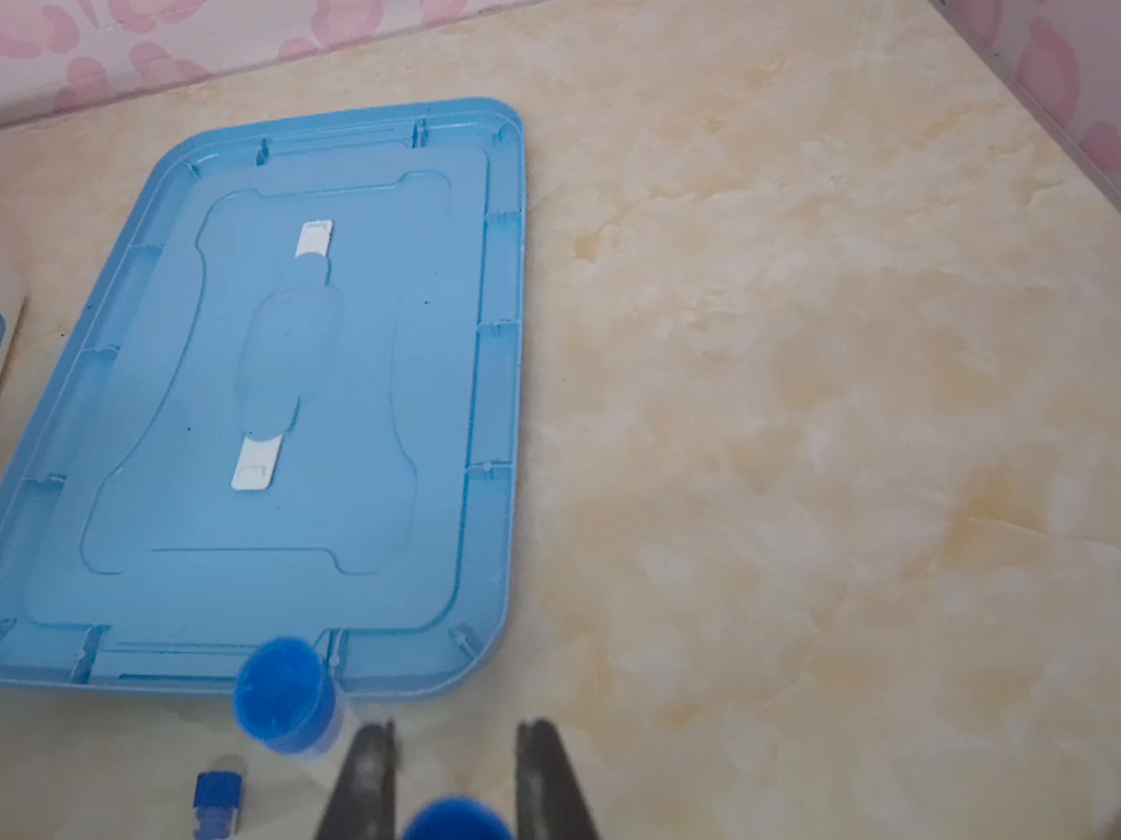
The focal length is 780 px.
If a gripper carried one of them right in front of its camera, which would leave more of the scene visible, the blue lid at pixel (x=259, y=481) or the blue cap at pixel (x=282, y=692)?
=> the blue cap
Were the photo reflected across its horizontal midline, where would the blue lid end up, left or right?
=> left
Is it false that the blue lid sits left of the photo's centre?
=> no
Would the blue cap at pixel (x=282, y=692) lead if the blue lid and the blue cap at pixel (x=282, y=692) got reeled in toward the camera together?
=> yes
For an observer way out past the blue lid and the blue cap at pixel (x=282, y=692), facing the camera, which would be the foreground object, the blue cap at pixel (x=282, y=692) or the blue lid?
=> the blue lid
